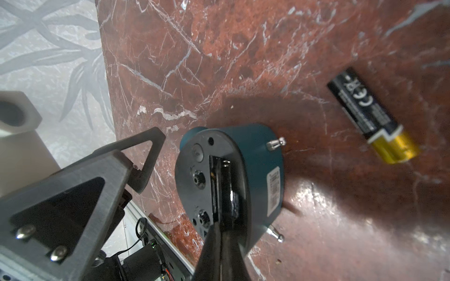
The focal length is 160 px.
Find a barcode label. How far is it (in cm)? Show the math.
Location: (274, 182)
Edges: (273, 169), (273, 210)
Span in the image = 210 - 169 = 41 px
Physical span ~ 2.9 cm
Distance from the camera = focal length * physical span / span in the image = 160 * 2.9 / 41 = 11.3 cm
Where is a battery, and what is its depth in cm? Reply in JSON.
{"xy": [385, 134], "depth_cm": 7.5}
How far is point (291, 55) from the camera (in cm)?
10.9
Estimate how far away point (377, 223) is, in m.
0.092
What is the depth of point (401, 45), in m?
0.076
